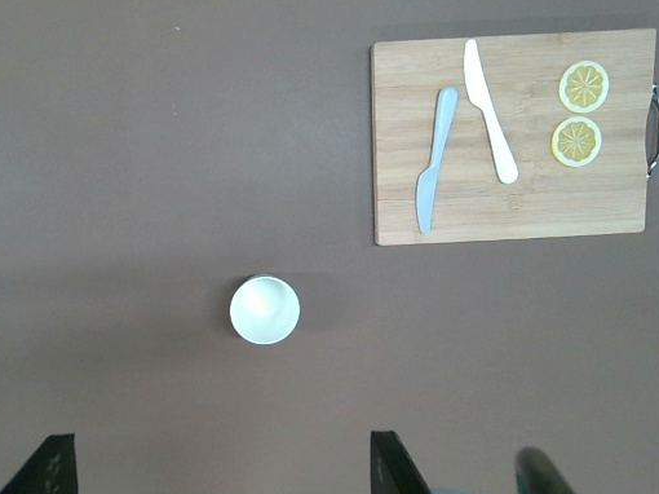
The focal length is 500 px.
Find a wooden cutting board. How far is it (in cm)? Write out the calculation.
Location: (596, 198)
Endpoints: (510, 37), (520, 237)
Size in the image = √((520 − 510)² + (237 − 37)²) = 200 px
Physical size ≈ 23.6 cm
Depth = focal length × physical size ÷ size in the image = 500 × 23.6 ÷ 200 = 59.0 cm
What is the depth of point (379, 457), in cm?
13.8
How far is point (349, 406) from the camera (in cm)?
65.2
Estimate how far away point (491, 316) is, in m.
0.635
